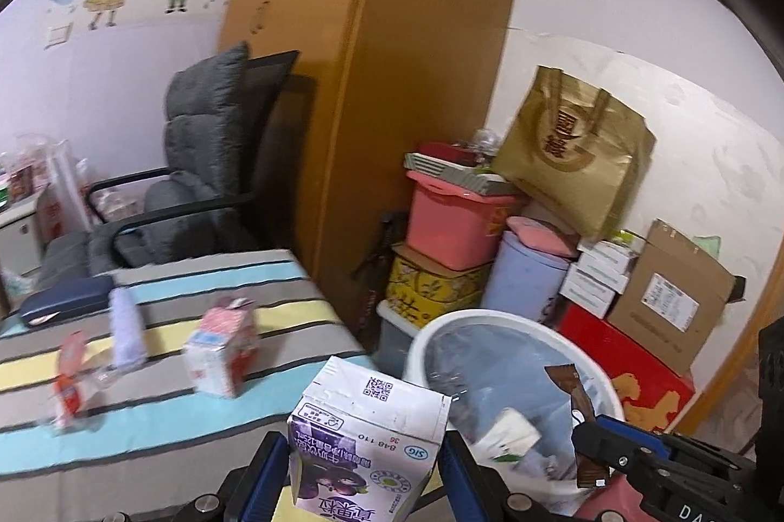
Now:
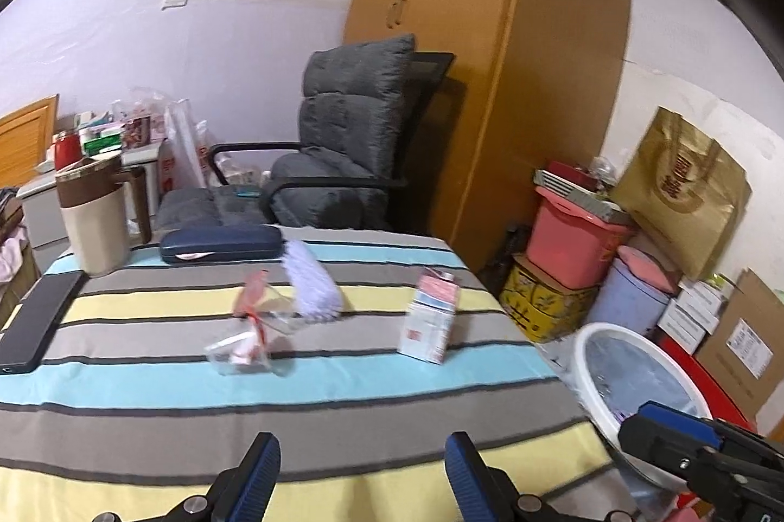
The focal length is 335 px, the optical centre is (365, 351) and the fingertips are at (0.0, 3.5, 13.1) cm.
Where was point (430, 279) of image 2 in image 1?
[216, 311]
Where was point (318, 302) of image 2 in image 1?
[126, 352]
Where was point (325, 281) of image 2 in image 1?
[132, 329]
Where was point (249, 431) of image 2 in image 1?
[68, 486]
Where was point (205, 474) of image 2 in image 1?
out of view
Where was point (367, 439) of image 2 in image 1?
[156, 485]
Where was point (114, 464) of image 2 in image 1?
out of view
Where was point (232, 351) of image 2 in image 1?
[56, 414]
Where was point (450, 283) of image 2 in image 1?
[236, 311]
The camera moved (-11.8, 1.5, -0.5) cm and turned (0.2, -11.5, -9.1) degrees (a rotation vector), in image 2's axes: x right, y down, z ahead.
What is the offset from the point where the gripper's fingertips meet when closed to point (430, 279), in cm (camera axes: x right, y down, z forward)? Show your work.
Match in image 1: (216, 311)
Lens distortion: too large to triangulate
Depth by eye ≈ 27.7 cm
Right of the camera ≈ 5.6 cm
Down from the camera ≈ -6.1 cm
From the fingertips = (right, down, depth) - fingertips = (5.6, -6.1, 27.7) - (0.0, 3.5, 13.1) = (5.6, -9.6, 14.6) cm
Would closing now pinch that exact spot? no
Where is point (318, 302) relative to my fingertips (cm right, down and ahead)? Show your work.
Match in image 1: (126, 352)
Lens distortion: too large to triangulate
Depth by eye ≈ 28.1 cm
Right of the camera = (x - centre x) * depth / focal length = (318 - 365) * 28.1 / 335 = -3.9 cm
Down from the camera = (y - centre y) * depth / focal length = (302 - 351) * 28.1 / 335 = -4.1 cm
From the fingertips = (right, down, depth) - fingertips = (-3.9, -4.1, 28.1) - (0.0, 3.5, 13.1) = (-3.9, -7.6, 15.0) cm
Would closing now pinch that exact spot? no
